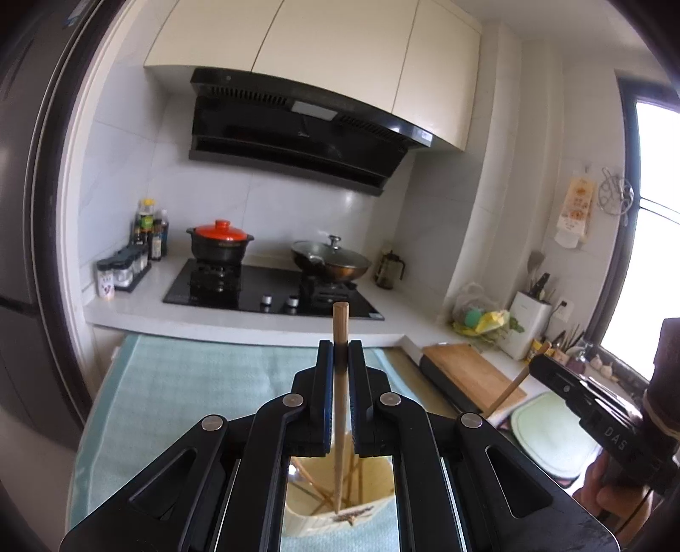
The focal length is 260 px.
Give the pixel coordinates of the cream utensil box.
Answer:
(340, 516)

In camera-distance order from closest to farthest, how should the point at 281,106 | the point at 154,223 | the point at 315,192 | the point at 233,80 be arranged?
the point at 233,80 → the point at 281,106 → the point at 154,223 → the point at 315,192

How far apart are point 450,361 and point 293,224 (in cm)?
88.6

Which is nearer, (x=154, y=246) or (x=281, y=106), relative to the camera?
(x=281, y=106)

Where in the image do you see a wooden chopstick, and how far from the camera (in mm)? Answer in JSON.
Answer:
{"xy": [340, 408], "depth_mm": 120}

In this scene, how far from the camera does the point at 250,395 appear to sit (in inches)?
20.51

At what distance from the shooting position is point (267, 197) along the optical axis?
110.7 cm

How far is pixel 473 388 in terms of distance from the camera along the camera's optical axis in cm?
59.0

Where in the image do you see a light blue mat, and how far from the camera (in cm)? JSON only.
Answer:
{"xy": [191, 395], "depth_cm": 46.0}

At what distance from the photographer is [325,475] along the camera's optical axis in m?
0.32

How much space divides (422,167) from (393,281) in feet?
1.99

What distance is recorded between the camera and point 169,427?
0.36 m

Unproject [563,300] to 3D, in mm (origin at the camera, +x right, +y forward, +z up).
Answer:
(906, 761, -77)

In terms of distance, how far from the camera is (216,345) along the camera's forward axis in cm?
64.1

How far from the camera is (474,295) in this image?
3.161ft

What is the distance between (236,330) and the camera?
65.7 centimetres

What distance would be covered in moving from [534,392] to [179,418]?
0.98 metres

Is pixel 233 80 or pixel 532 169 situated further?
pixel 532 169

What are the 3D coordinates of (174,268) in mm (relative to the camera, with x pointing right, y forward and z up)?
(-634, 882, 48)

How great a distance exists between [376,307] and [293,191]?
632 mm
